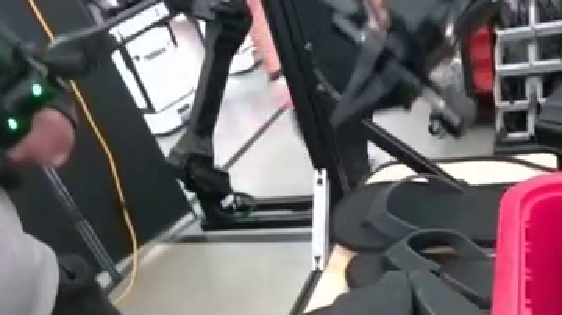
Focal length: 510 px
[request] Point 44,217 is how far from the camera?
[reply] 2630 mm
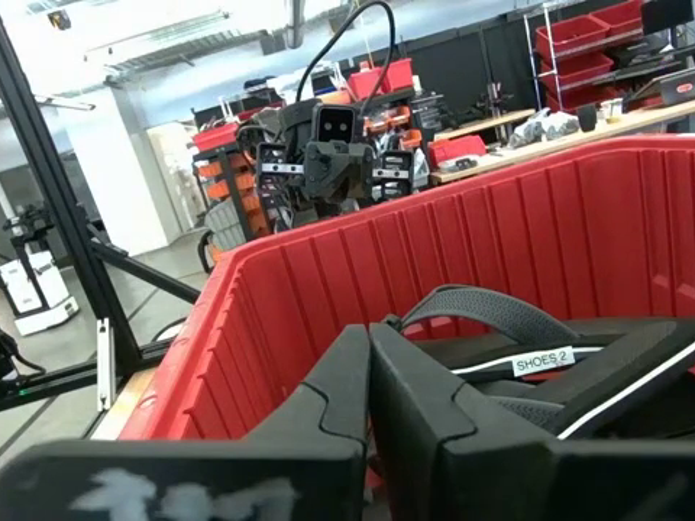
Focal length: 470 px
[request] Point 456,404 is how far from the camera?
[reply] 67 mm
